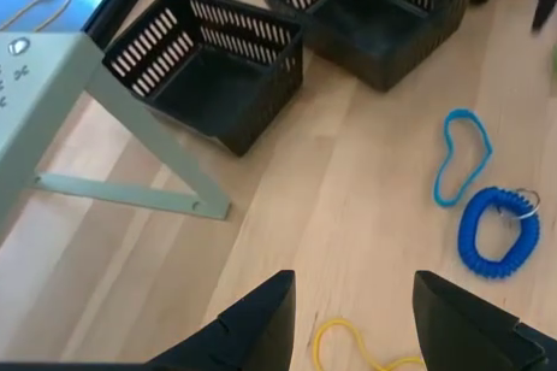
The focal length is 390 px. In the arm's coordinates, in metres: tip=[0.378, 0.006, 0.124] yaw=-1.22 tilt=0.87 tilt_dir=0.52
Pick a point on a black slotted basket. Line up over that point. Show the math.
Black slotted basket: at (206, 59)
Going straight down, the gripper lands at: (381, 362)
Error right in the picture: about -0.143 m
Error up in the picture: about 0.274 m
Picture right, in the arm's axes = (cos(yaw), sin(yaw)) = (cos(-1.22), sin(-1.22)) = (0.344, -0.939)
Picture up, in the arm's axes = (-sin(yaw), cos(yaw)) = (0.939, 0.344)
Move = error right * picture right + error up * picture up = -0.143 * (0.344, -0.939) + 0.274 * (0.939, 0.344) = (0.208, 0.229) m
Goal = tip + move = (0.378, 0.006) + (0.208, 0.229) = (0.586, 0.235) m
Length of the move = sqrt(0.208^2 + 0.229^2) = 0.309 m
Lined up before moving (within 0.02 m)? 0.309 >= 0.02, so no
